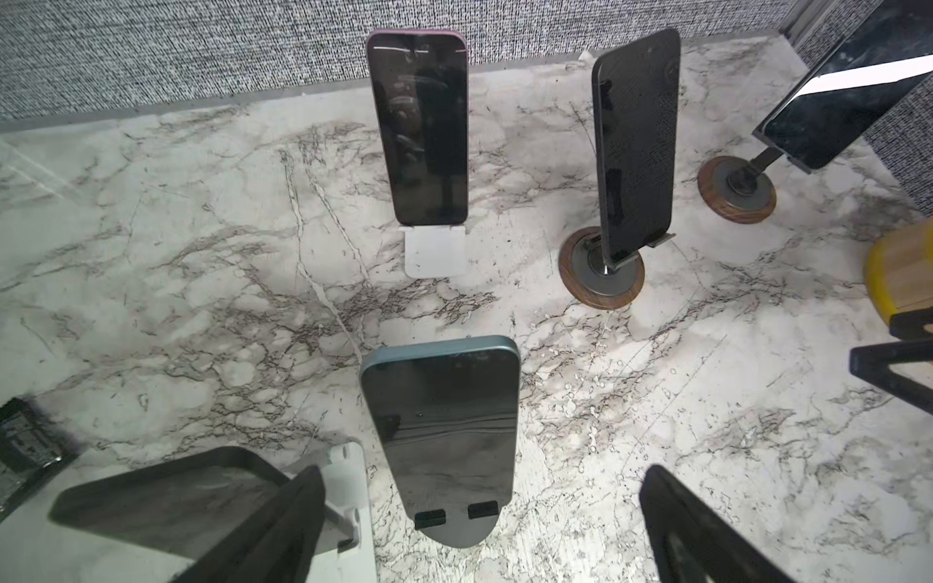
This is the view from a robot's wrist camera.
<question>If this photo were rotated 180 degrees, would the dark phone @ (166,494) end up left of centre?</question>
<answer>no</answer>
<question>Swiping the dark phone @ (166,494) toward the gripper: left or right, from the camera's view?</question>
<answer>right</answer>
